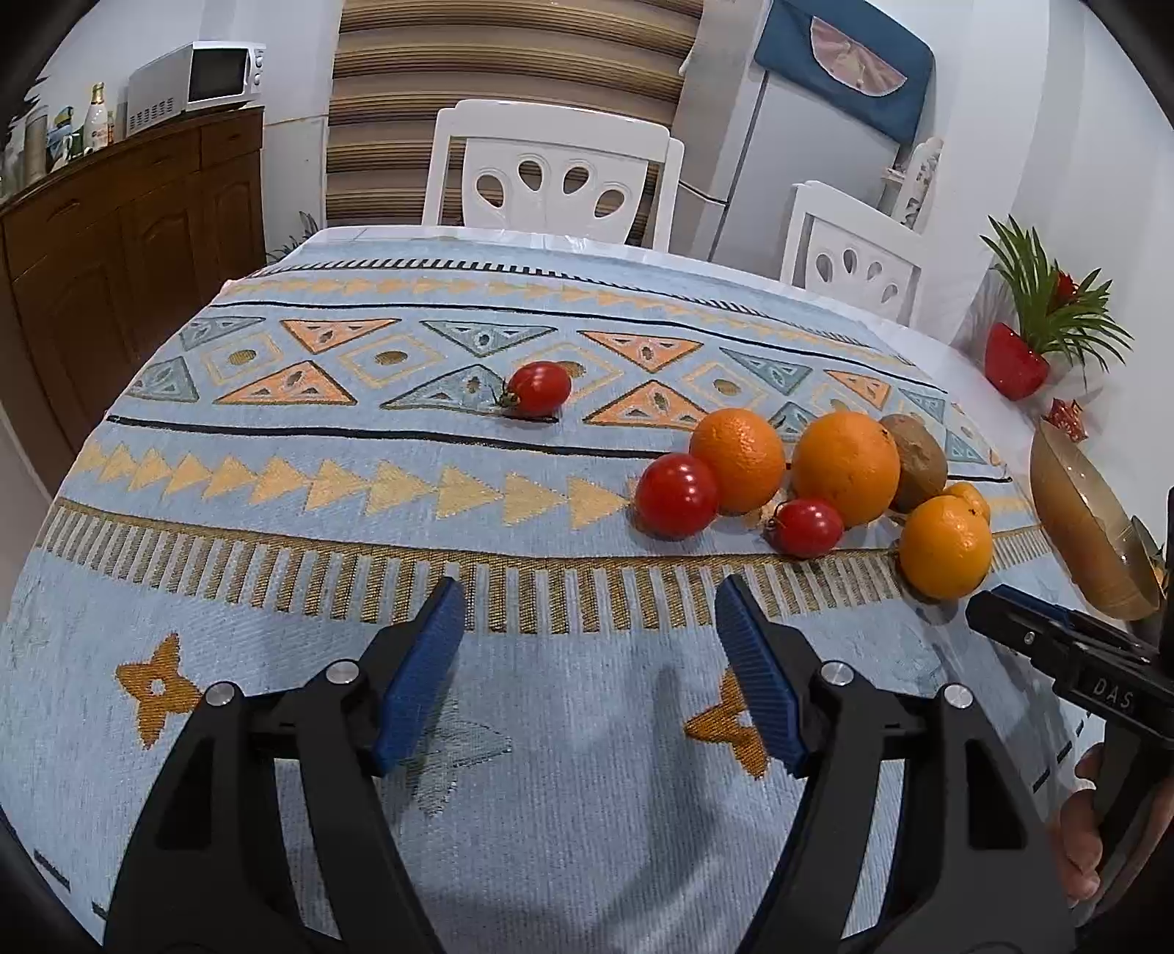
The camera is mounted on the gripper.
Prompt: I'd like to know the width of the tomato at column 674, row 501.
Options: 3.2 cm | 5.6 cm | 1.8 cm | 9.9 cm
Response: 3.2 cm

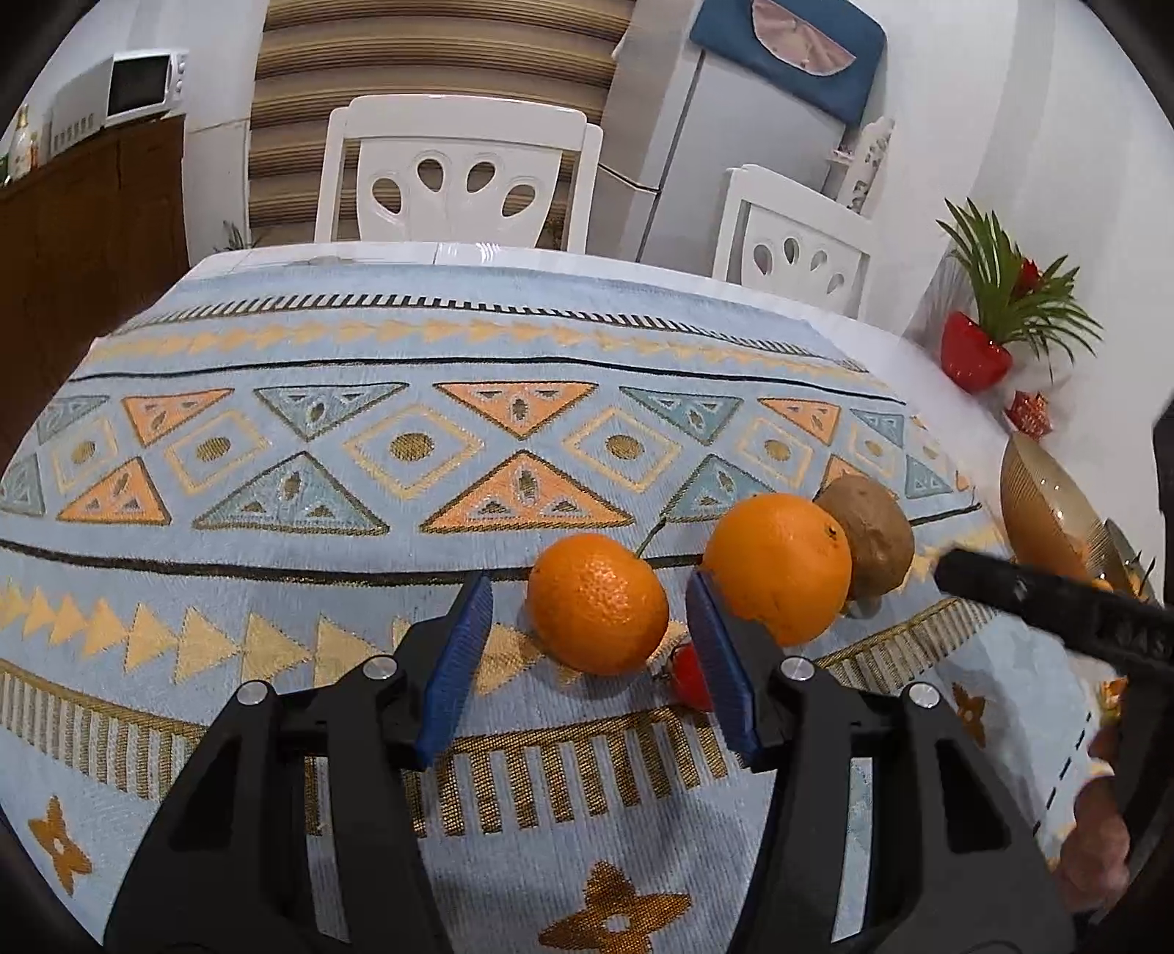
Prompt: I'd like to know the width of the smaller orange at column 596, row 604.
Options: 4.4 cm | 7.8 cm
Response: 4.4 cm

